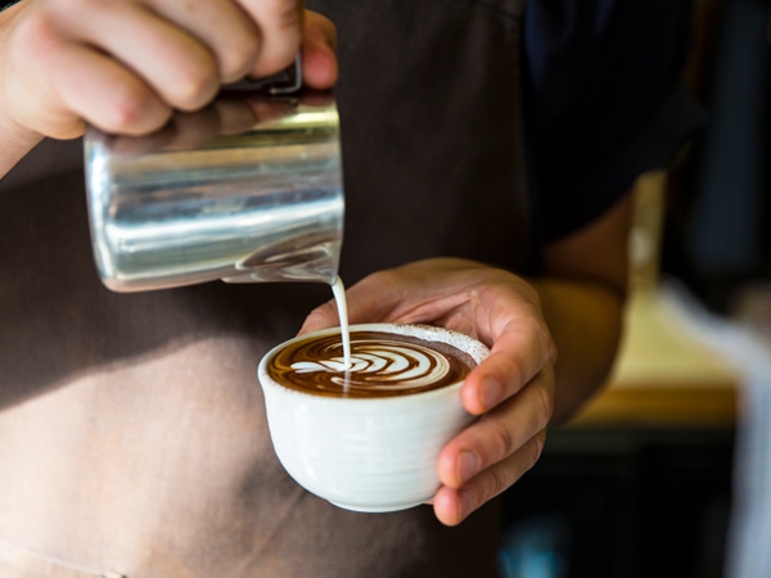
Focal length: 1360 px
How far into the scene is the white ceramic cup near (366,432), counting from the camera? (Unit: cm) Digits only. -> 53.3
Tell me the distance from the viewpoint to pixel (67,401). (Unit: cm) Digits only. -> 63.2
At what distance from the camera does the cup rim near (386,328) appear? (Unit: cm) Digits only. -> 64.0
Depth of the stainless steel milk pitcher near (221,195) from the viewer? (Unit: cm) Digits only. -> 50.0
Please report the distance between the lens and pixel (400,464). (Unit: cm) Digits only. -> 54.0
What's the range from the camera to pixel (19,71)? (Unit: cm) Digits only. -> 49.5
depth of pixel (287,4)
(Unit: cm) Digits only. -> 48.9
